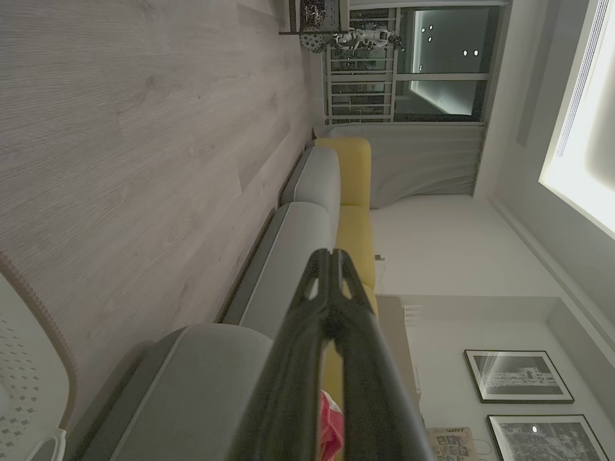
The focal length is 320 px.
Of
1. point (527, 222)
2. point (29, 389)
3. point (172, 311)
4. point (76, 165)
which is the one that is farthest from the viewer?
point (527, 222)

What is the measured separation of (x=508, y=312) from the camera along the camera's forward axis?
2.561 metres

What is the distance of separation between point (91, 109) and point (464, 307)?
2.763 m

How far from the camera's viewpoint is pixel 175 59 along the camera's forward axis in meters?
0.887

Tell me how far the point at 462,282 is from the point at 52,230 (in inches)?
109.56

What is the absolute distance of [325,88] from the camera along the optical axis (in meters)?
3.778

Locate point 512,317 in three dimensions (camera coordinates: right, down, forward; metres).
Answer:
(1.789, 0.764, 2.579)

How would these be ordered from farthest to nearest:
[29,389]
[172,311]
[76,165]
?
[172,311]
[76,165]
[29,389]

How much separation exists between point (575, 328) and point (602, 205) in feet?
3.810

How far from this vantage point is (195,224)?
1.041 meters

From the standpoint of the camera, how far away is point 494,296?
2.483 metres

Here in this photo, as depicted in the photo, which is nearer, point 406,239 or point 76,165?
point 76,165

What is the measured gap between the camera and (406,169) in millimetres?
3781

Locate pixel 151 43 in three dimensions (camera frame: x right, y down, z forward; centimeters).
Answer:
(-38.6, -46.4, 78.1)

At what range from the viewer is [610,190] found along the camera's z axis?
245.8cm

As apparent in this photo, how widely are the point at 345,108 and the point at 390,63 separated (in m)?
0.753

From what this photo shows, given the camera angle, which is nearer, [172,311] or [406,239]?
[172,311]

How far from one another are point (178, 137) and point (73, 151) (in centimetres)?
36.7

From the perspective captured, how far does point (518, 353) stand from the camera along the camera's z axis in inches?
92.15

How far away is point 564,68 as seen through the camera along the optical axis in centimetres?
287.3

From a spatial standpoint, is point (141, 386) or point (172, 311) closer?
point (141, 386)

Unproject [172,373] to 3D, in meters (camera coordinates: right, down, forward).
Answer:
(-0.266, 0.283, 0.648)

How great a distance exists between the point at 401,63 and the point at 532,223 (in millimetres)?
2446
